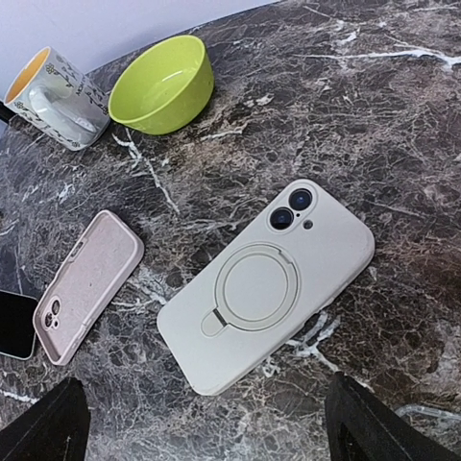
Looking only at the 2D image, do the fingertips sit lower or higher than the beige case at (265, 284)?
lower
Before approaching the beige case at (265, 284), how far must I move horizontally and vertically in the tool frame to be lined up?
right: 1.4 in / down: 1.2 in
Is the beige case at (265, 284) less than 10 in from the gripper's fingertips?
yes
